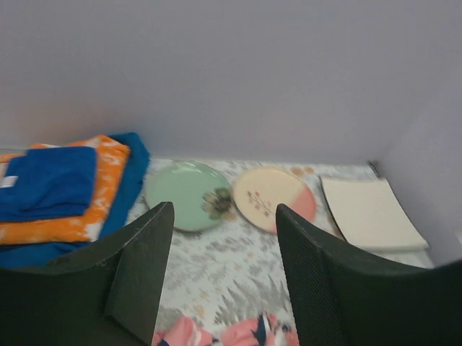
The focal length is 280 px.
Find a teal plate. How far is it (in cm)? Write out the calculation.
Pixel: (196, 189)
Opposite edges: (145, 196), (229, 196)
Size in pixels = 229 - 145 = 84 px
True size ≈ 19.2 cm
Distance from the camera = focal length * true size / size in pixels = 280 * 19.2 / 84 = 64.0 cm
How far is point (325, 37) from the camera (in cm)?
58.4
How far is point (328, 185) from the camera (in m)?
0.744
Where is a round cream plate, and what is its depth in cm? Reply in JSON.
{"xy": [262, 187], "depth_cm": 71.3}
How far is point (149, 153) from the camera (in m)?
0.745
